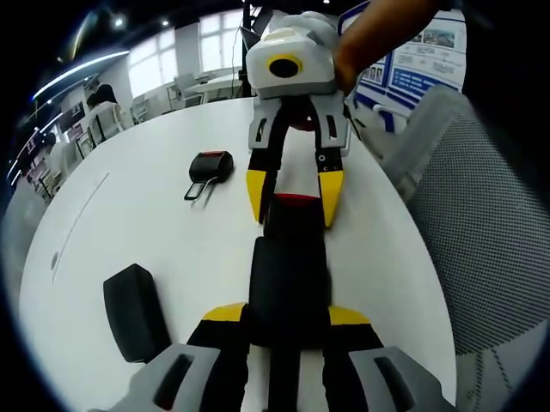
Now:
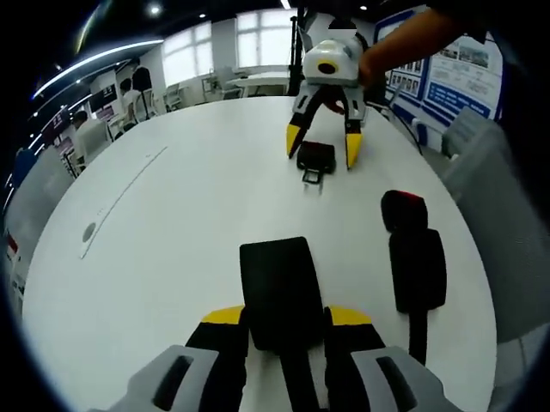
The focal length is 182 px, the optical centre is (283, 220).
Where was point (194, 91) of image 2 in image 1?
[160, 100]
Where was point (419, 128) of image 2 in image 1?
[384, 115]
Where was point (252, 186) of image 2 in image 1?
[152, 206]
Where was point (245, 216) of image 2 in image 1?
[140, 237]
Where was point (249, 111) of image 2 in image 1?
[184, 122]
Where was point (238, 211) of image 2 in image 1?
[137, 233]
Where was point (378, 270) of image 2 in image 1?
[243, 290]
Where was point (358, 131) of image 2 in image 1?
moved
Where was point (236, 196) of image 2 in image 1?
[139, 218]
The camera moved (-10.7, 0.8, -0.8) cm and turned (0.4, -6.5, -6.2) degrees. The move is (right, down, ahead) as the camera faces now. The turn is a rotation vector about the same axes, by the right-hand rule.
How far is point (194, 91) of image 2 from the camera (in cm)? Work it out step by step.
Same point in image 1: (160, 100)
Lens distortion: too large to triangulate
Depth by eye: about 304.9 cm
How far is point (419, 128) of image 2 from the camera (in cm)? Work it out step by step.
Same point in image 1: (384, 115)
Lens distortion: too large to triangulate
Depth by eye: about 146.1 cm
